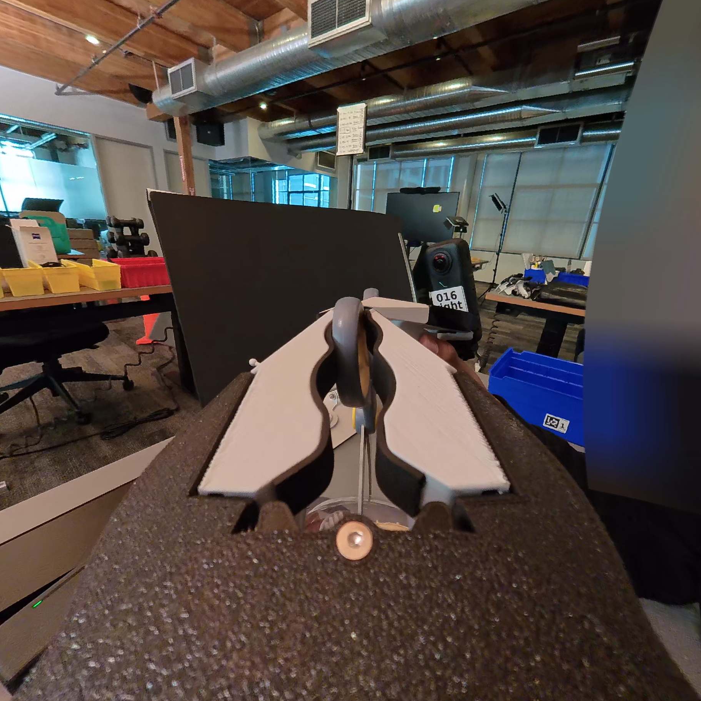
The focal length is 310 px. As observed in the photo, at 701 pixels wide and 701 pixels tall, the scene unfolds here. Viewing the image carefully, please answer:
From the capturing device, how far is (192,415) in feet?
6.05

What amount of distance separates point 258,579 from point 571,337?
4234mm

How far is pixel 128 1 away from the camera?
3633 millimetres

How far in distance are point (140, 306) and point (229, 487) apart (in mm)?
1791

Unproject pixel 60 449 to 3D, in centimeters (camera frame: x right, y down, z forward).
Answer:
(-139.1, 47.7, 154.0)

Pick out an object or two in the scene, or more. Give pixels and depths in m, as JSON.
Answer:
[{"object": "black board", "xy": [275, 285], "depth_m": 0.465}, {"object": "blue bin", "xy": [535, 389], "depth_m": 0.618}]

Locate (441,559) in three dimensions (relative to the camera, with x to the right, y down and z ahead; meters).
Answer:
(0.015, 0.033, 0.050)

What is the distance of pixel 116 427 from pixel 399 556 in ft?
6.89

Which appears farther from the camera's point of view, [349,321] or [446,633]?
[349,321]

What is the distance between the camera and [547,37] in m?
3.38

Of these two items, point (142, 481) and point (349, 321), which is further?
point (349, 321)

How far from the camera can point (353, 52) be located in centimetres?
278.7

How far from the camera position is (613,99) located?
378.1cm

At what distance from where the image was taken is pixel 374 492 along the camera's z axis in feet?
1.56

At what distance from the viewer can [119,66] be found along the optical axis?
15.446 ft

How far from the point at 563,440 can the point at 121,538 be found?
42.8 centimetres

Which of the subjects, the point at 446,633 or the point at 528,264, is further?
the point at 528,264

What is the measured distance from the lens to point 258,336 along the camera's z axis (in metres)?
0.44
